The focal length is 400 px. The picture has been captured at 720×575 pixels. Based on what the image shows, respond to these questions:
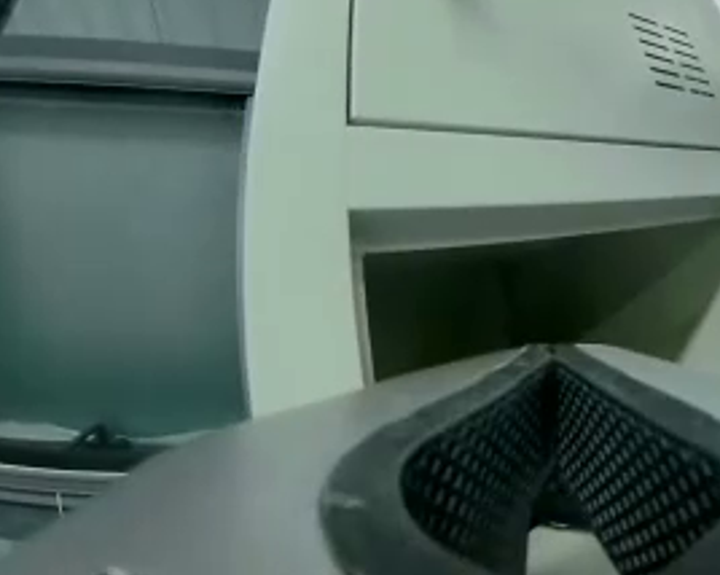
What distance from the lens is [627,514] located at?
80 millimetres

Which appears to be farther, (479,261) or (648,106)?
(479,261)

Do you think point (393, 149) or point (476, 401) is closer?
point (476, 401)

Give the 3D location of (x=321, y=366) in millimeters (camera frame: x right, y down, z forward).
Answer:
(-11, 22, 123)

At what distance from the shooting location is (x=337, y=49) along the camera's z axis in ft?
0.449

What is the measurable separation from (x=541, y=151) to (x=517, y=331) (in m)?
0.435

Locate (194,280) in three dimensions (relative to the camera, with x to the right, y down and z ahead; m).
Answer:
(-0.339, -0.003, 0.907)

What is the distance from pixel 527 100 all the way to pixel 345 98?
7.8 cm

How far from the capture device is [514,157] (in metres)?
0.143

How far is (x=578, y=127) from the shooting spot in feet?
0.493

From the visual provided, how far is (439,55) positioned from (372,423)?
134 millimetres

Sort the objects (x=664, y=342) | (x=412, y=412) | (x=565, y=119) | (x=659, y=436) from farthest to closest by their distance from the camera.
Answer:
(x=664, y=342), (x=565, y=119), (x=412, y=412), (x=659, y=436)

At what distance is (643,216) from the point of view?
16.7cm

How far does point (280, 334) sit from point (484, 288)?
1.558 feet

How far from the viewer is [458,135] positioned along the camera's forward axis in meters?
0.141

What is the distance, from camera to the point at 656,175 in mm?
154

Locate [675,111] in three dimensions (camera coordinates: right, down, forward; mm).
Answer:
(173, -92, 165)

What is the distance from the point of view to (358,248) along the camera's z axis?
15.2cm

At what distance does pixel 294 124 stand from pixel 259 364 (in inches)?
2.83

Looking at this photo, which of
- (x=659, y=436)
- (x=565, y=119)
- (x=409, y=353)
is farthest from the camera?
(x=409, y=353)

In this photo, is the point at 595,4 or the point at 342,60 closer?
the point at 342,60

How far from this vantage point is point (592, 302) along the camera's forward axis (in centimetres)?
37.8
